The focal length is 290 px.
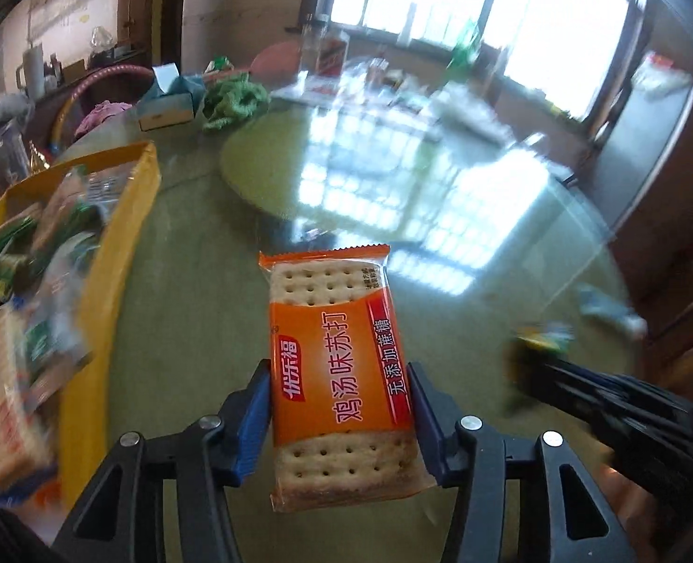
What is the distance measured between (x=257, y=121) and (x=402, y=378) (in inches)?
15.70

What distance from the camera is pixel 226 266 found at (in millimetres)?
226

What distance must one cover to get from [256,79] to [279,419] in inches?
27.30

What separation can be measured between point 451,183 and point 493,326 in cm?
21.1

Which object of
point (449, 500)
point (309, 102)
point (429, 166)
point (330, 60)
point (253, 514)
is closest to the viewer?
point (253, 514)

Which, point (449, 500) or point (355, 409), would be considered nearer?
point (355, 409)

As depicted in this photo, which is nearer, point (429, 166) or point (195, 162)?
point (195, 162)

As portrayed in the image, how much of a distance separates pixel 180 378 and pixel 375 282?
143mm

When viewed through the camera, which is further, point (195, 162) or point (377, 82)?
point (377, 82)

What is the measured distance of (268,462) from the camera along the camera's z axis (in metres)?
0.146

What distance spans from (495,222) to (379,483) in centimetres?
35.0

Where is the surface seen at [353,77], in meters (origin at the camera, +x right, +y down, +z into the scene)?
(0.021, -0.562, 0.656)

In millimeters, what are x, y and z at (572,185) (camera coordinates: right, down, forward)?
(586, -254, 552)

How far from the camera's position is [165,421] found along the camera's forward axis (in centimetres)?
14.3

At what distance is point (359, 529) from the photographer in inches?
5.05

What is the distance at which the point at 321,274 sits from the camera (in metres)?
0.140

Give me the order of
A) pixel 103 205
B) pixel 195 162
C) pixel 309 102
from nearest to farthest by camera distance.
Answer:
pixel 103 205
pixel 195 162
pixel 309 102

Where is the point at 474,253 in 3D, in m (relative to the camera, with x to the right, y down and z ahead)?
(0.140, -0.031, 0.295)

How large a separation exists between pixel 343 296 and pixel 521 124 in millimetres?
1683

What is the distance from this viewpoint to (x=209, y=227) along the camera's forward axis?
24.7 centimetres

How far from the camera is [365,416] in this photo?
101 mm

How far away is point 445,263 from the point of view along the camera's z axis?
0.275 meters

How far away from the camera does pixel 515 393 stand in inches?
8.07
